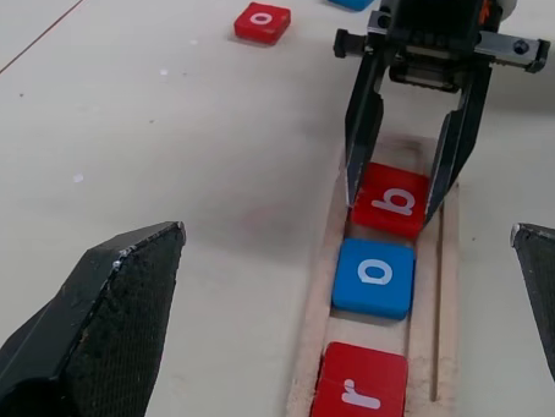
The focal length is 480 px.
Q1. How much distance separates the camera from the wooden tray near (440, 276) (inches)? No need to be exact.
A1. 8 inches

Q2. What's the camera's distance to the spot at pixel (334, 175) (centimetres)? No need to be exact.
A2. 24 centimetres

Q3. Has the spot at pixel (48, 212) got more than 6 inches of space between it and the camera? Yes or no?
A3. Yes

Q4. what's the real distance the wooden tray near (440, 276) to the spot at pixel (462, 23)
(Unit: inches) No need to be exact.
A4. 4 inches

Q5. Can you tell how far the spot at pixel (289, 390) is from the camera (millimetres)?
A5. 176 millimetres

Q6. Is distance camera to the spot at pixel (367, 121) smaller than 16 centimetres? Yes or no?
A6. No

